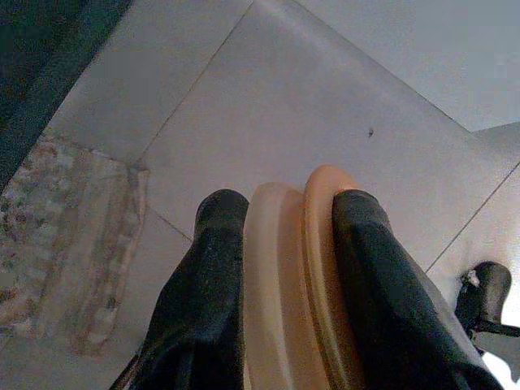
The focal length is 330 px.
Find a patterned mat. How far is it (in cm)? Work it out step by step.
Pixel: (70, 235)
Edge pixels: (36, 338), (87, 150)
Span in the image = √((87 - 36)² + (338 - 150)²) = 195 px
True span ≈ 38.0 cm
Depth = focal length × true span / span in the image = 330 × 38.0 / 195 = 64.3 cm
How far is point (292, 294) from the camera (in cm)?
7.1
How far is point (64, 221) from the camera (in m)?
0.622
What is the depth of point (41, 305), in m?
0.631
